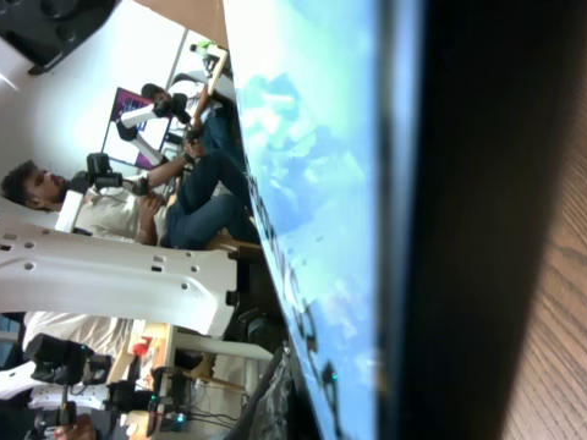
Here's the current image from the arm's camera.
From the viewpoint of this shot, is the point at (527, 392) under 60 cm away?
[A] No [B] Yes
B
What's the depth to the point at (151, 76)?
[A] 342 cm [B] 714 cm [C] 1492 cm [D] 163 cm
A
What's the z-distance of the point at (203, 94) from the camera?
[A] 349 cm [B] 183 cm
A
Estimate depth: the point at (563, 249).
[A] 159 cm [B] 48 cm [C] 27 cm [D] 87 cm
C
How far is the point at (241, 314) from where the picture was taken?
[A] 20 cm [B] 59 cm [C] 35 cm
C
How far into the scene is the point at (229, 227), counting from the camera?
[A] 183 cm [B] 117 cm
A
